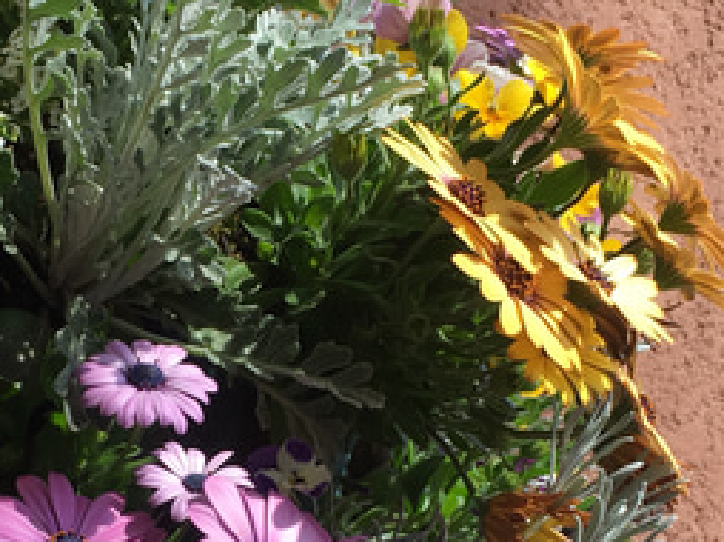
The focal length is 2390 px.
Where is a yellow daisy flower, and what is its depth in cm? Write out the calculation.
Position in the image: (474, 198)
Edge pixels: (391, 126), (557, 263)
Apparent size = √((557 - 391)² + (263 - 126)²) = 215 px
True size ≈ 6.0 cm
Distance from the camera = focal length × true size / apparent size = 2390 × 6.0 / 215 = 66.7 cm
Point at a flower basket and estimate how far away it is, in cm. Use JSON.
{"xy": [161, 412], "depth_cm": 64.8}
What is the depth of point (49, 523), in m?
0.651
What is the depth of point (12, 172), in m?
0.684
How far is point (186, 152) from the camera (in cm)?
66.0
